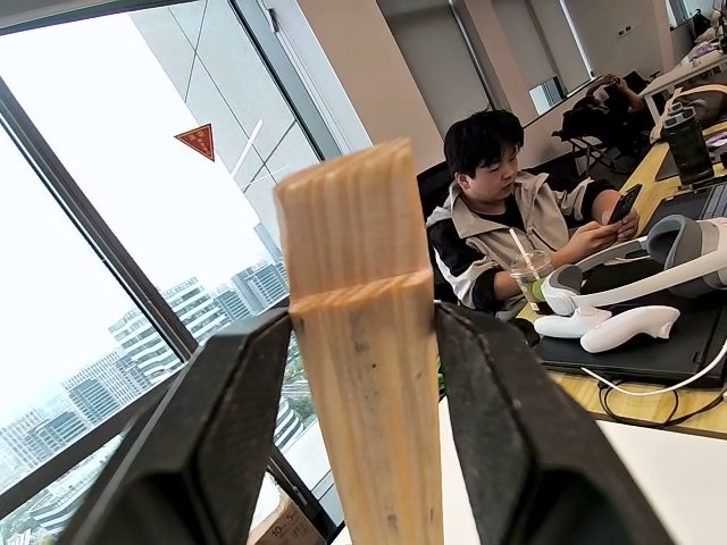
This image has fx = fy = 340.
Q1. Quick one: depth of the point at (311, 106)?
A1. Around 168.9cm.

Q2. From the camera's point of view, is the point at (685, 387) or the point at (657, 295) farther away?
A2. The point at (657, 295).

Q3. Give me the range from the camera to the point at (326, 164).
A3. Around 9.5cm.

